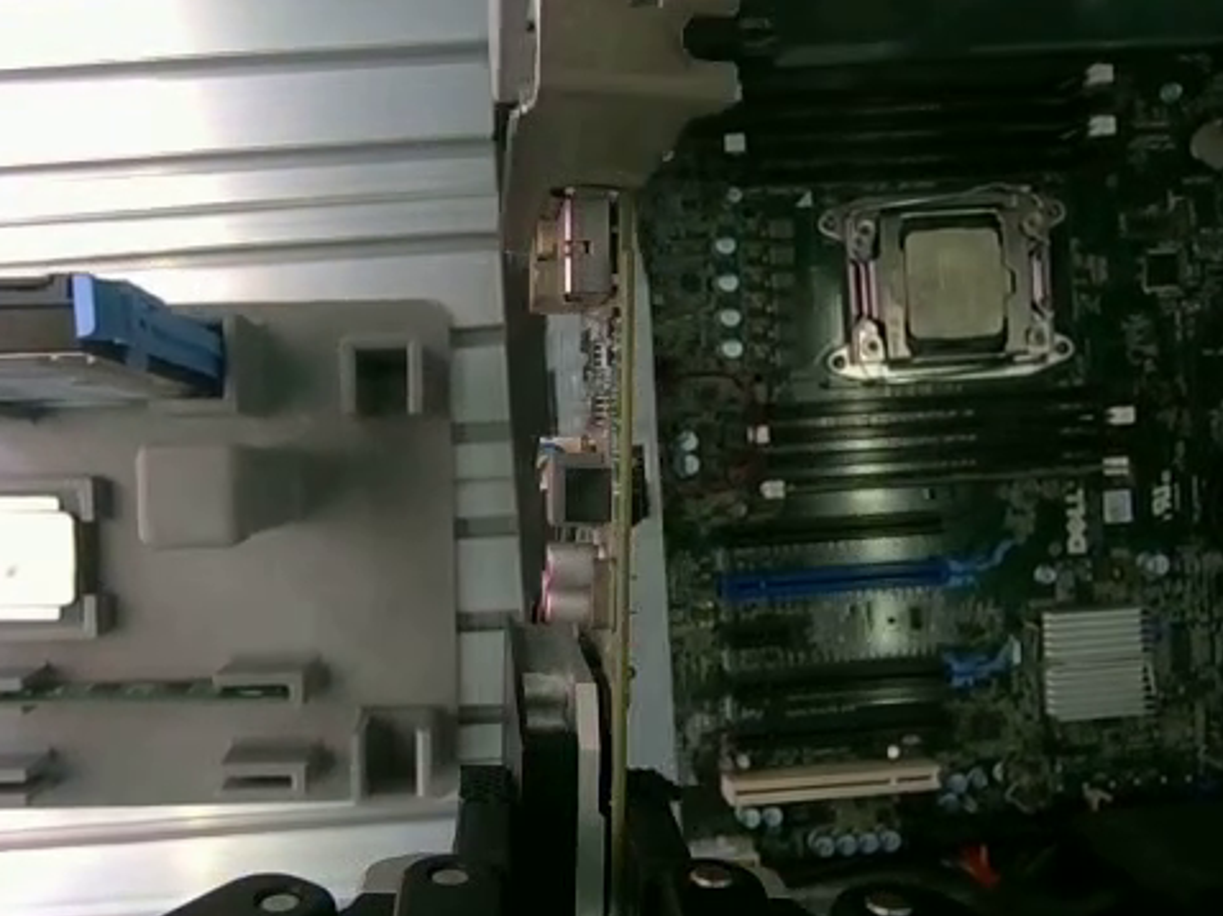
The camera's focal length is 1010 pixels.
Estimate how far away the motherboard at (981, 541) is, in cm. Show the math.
Actual size: about 30.3 cm
Opposite edges: (952, 85), (1000, 830)
Size in the image = sqrt((1000 - 952)^2 + (830 - 85)^2) = 747 px
Distance from the camera = focal length * actual size / size in the image = 1010 * 30.3 / 747 = 41.0 cm
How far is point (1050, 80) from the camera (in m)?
0.404
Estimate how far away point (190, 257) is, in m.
0.424
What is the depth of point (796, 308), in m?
0.406
